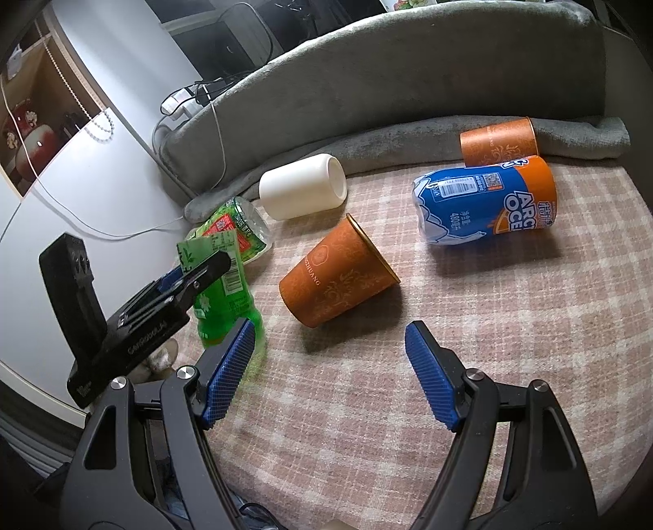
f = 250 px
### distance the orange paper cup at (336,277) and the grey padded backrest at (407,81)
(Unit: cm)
My estimate is 25.8 cm.

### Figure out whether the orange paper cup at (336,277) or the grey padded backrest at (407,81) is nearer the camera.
The nearer one is the orange paper cup.

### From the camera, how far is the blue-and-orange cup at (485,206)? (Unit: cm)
16.0 cm, roughly.

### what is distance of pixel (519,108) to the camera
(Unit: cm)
I'd say 20.8 cm.

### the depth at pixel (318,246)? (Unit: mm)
Estimated at 203 mm.

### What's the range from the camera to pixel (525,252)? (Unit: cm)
About 17.0 cm.

